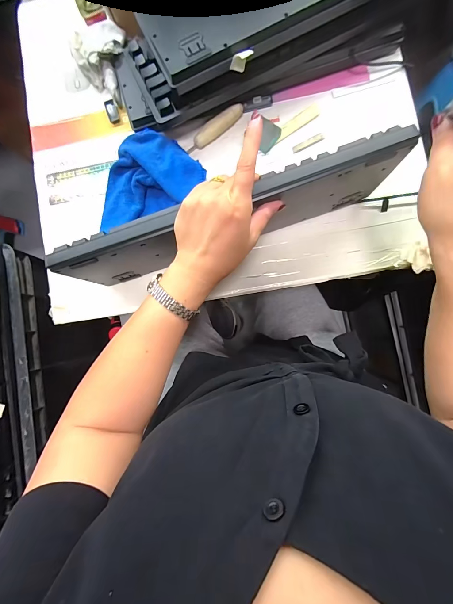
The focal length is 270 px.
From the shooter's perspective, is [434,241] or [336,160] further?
[336,160]

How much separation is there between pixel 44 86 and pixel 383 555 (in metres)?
0.724

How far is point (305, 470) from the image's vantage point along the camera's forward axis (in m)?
0.165

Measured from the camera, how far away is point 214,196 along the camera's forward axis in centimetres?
27.0

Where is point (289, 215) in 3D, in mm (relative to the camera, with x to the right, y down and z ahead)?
(92, -127, 397)

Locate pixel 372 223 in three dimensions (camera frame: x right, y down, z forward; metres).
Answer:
(0.226, -0.122, 0.423)

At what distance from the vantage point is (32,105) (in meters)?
0.479

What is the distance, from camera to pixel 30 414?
412 millimetres

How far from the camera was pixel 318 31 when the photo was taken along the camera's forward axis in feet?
1.262

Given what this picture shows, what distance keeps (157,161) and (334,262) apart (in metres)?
0.316

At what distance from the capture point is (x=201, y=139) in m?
0.442

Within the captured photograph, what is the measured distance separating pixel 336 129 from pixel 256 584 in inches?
21.23

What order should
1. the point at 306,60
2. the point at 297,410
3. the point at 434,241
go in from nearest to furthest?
the point at 297,410 → the point at 434,241 → the point at 306,60

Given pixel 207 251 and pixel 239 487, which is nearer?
pixel 239 487

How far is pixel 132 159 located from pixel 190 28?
7.10 inches

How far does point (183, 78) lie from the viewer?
0.359 meters

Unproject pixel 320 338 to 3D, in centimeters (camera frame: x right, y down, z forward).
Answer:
(17.9, 7.1, 52.2)

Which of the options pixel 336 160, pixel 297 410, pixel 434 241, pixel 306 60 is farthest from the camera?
pixel 306 60

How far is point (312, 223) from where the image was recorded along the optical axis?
436 millimetres

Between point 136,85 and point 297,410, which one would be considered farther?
point 136,85

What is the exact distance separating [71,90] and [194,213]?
0.421 m

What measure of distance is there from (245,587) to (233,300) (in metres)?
1.033

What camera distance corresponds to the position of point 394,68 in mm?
436
